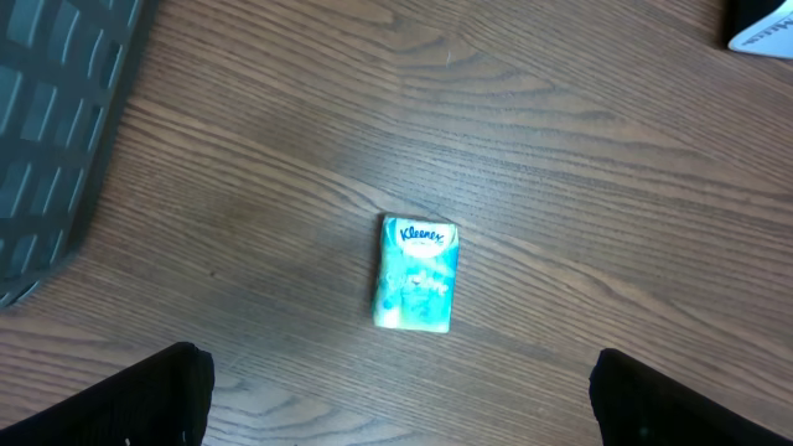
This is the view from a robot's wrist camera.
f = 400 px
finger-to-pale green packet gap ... 175 millimetres.
